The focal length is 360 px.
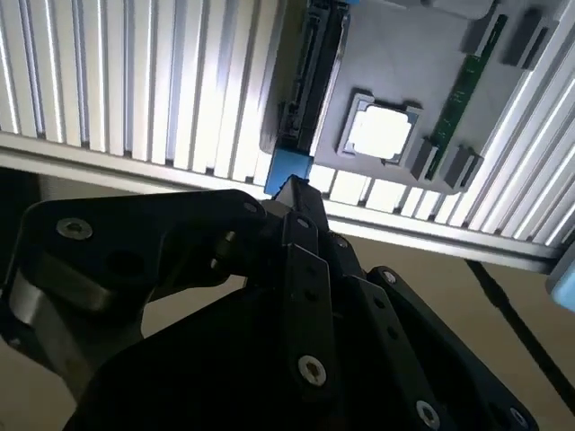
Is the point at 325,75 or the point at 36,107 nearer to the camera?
the point at 325,75

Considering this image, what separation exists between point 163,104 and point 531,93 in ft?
1.064

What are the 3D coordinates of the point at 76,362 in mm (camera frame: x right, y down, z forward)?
(-37, 27, 63)

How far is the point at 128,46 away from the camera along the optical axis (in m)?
0.296

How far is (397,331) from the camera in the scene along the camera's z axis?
8.6cm

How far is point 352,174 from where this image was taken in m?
0.349

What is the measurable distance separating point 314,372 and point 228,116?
0.949ft

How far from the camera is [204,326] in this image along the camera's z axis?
0.241 feet

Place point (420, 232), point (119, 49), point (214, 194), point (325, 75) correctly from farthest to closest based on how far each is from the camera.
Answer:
point (420, 232) > point (119, 49) > point (325, 75) > point (214, 194)

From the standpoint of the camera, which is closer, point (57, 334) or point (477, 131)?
point (57, 334)

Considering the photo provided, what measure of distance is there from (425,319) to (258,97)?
25.8 centimetres

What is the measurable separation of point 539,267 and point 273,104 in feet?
1.146

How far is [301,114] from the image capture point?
170mm

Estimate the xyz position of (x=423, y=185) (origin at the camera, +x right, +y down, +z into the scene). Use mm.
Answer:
(134, -28, 345)

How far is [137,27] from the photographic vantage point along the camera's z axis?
0.288 metres

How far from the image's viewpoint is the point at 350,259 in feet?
0.391

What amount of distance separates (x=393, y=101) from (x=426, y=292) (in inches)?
48.85

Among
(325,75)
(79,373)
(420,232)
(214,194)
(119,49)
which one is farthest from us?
(420,232)

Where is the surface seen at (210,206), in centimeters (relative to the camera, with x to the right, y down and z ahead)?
(-2.2, -0.2, 10.4)

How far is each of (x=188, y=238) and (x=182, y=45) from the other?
25.4 cm

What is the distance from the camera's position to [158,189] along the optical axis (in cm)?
36.2

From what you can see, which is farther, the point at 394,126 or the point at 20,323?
the point at 394,126

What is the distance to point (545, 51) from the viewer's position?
0.289 metres
